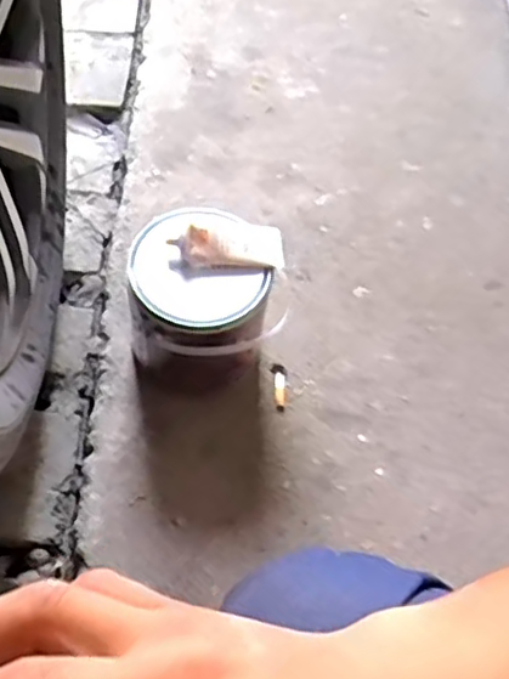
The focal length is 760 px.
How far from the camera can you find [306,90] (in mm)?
1188

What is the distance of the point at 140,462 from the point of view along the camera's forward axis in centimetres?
85.8

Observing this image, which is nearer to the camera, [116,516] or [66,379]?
[116,516]

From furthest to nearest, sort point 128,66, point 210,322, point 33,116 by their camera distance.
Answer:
point 128,66 > point 33,116 > point 210,322

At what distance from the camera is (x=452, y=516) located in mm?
863

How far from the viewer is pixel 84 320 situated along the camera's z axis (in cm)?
99.3

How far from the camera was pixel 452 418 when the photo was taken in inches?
36.24

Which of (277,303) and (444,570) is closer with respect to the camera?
(444,570)

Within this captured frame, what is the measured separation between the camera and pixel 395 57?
48.45 inches

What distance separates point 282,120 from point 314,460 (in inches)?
21.38

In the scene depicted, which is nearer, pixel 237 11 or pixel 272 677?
pixel 272 677

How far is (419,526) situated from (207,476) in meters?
0.234

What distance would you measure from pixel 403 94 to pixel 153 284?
2.069 ft

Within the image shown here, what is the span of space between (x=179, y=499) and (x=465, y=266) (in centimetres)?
48.7

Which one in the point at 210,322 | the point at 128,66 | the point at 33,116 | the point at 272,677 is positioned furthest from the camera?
the point at 128,66

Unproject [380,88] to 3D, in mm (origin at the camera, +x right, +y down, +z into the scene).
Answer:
(188, -383, 1204)

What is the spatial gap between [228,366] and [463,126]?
1.803 ft

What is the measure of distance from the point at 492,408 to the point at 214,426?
33.2cm

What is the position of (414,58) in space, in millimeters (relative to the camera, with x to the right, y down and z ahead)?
(243, -432, 1225)

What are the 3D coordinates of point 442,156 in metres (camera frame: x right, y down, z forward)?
(0.261, -0.258, 1.124)

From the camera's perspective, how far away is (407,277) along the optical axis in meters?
1.015

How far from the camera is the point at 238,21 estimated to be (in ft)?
4.115

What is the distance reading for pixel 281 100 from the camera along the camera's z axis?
1.176 metres
